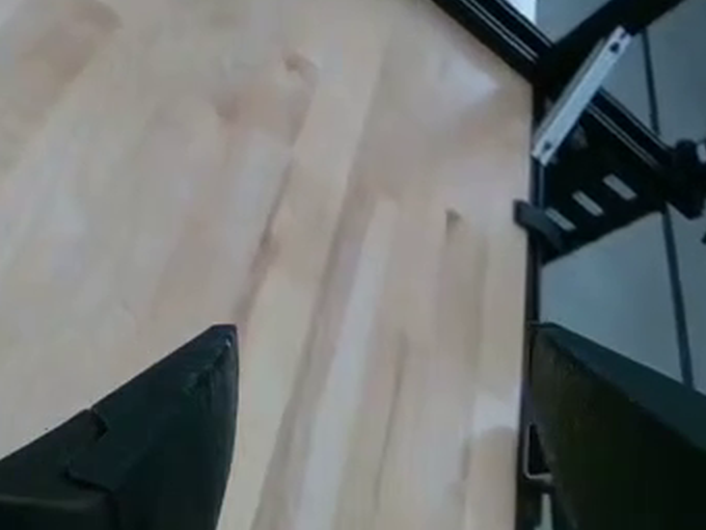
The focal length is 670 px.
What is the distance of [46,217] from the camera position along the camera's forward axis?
33.2 centimetres

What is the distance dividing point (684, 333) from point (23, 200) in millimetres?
2564

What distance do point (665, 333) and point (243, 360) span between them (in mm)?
2346

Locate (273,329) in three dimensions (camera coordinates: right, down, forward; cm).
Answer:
(-4.7, 3.7, 39.2)

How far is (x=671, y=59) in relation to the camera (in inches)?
142.25

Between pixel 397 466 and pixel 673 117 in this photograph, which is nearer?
pixel 397 466

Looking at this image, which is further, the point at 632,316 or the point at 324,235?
the point at 632,316

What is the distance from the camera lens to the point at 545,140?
0.674 m

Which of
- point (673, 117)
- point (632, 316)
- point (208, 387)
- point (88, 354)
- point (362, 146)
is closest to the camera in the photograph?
point (208, 387)

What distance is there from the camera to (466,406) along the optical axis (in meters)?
0.467

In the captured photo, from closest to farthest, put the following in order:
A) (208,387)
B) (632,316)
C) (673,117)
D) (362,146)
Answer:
(208,387) → (362,146) → (632,316) → (673,117)

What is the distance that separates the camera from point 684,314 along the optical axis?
8.292ft

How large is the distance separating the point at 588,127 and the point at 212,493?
29.29 inches

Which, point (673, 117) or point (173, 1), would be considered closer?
point (173, 1)

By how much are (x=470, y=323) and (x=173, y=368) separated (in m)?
0.432

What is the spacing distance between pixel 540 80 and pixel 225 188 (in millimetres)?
447

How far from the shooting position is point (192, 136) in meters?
0.410

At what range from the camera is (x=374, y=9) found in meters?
0.599

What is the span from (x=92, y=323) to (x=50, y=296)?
2.4 cm

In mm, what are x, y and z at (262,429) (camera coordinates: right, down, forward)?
(-49, 87, 362)

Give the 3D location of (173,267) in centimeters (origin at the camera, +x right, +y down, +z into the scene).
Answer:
(-9.9, 0.1, 36.6)

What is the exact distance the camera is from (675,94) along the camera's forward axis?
134.80 inches

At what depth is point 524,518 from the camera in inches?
18.04
